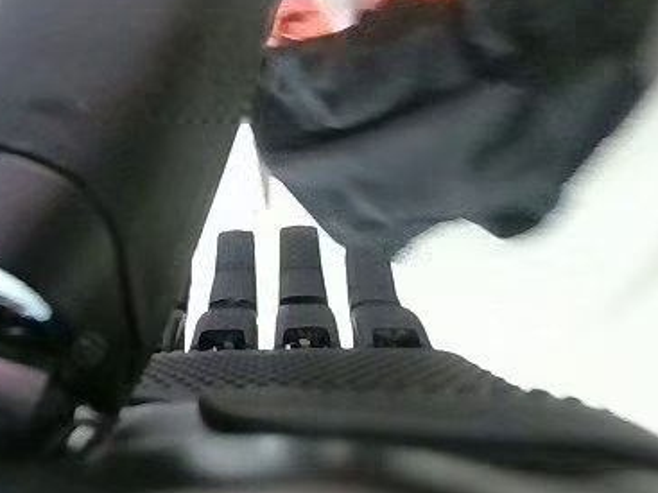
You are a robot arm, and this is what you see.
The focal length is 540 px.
Question: Measure the straight-line distance from point (506, 363) to point (391, 327). (in centimetres) Leave out the unit.
Answer: 32.1

Question: What's farther from the viewpoint: point (391, 327) or point (524, 373)?
Answer: point (524, 373)

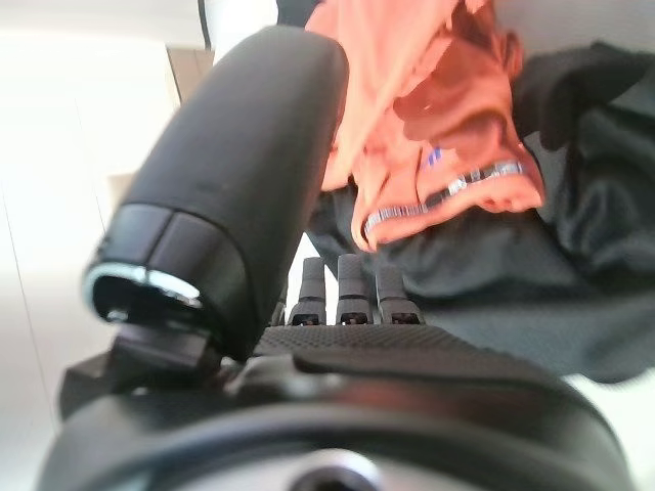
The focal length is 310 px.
Question: Measure the straight-line distance from point (378, 192) to point (624, 394). (in centimetres) Leave out the unit.
Answer: 25.8

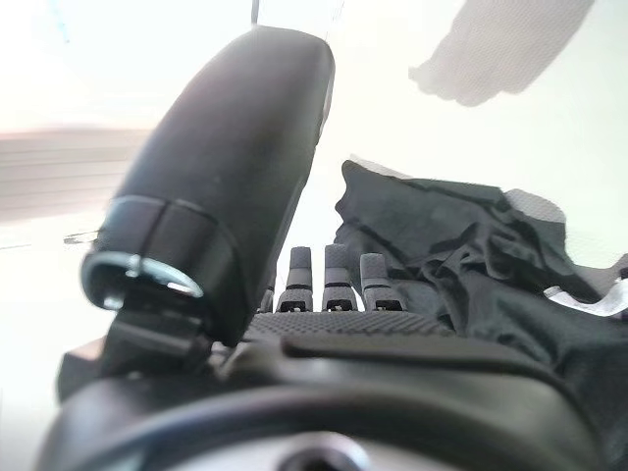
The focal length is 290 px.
Question: Measure the straight-line distance from point (137, 334) to point (343, 155). (in centimetres) Leave out the unit.
Answer: 58.7

